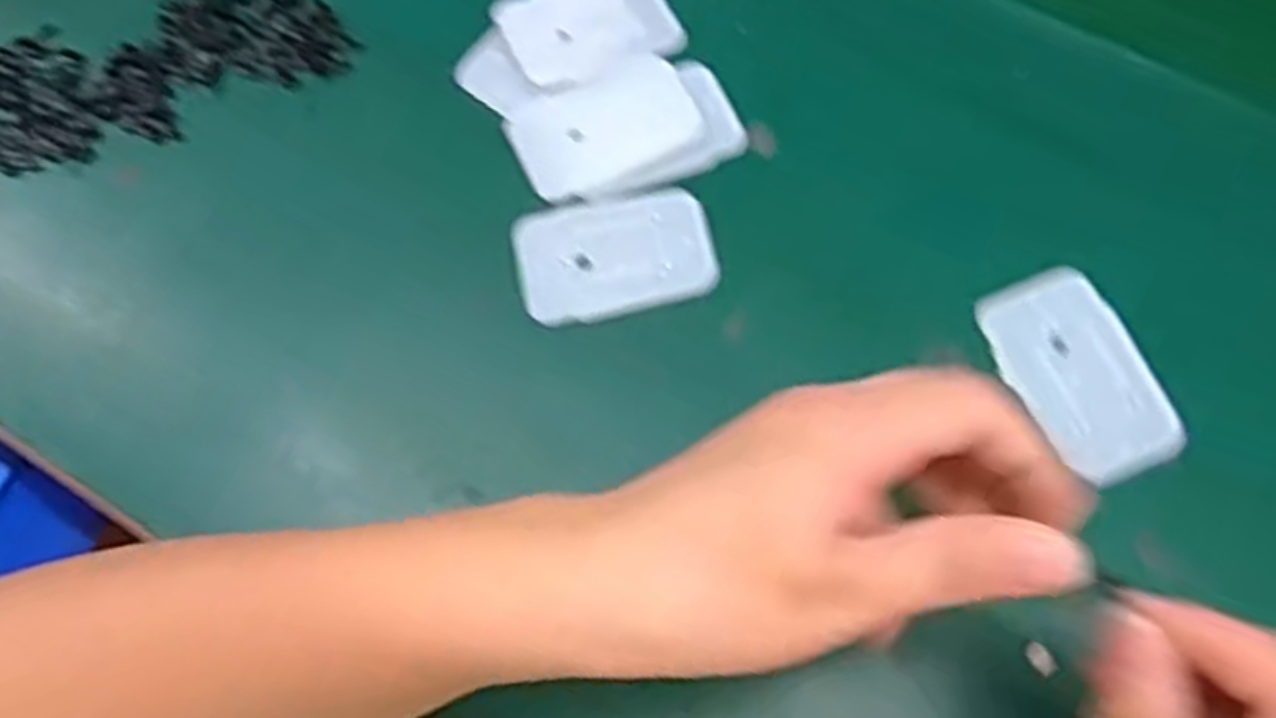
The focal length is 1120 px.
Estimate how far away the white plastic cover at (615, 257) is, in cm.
41.0
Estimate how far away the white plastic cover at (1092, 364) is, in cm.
38.3
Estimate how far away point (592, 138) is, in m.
0.42
